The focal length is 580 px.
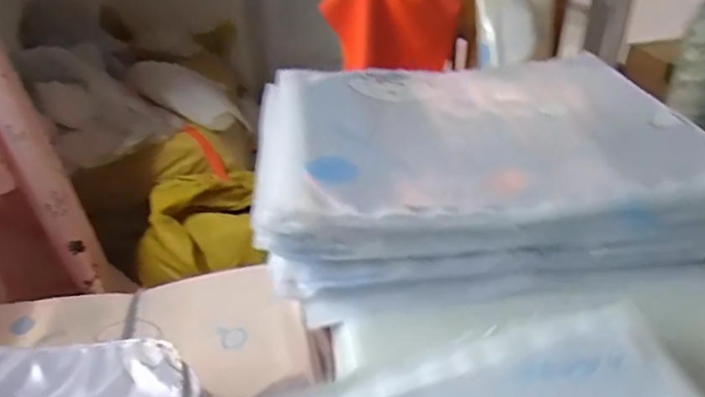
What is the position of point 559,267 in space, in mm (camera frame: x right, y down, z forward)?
(202, 67, 562)

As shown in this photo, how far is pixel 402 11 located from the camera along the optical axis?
1012 mm

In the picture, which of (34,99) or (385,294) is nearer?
(385,294)

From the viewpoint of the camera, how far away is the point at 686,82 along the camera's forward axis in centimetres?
195.0

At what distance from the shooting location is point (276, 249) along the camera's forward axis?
1.820ft

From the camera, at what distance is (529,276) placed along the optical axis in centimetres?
56.0

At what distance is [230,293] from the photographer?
121.2 centimetres

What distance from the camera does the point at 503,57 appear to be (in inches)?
40.18

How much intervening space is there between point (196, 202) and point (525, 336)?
118.6 cm

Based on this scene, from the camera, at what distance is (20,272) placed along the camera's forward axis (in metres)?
1.35

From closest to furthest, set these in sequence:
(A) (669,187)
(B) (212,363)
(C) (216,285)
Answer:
(A) (669,187), (B) (212,363), (C) (216,285)

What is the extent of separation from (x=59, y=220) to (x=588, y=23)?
7.701 ft

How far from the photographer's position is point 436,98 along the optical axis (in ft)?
2.50

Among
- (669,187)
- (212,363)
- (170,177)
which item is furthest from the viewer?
(170,177)

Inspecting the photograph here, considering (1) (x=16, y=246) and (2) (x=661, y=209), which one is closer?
(2) (x=661, y=209)

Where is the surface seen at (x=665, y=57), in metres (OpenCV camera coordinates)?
(1.309, -0.590, 2.407)

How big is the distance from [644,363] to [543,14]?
777 mm

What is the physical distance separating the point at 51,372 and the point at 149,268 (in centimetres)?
71.2

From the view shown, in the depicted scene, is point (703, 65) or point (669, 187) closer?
point (669, 187)

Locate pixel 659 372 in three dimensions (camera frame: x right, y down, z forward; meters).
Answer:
(0.234, 0.132, 0.437)

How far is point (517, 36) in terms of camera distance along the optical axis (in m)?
1.01

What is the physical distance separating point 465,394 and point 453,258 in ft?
0.48

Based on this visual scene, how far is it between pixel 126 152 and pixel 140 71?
1.059 feet
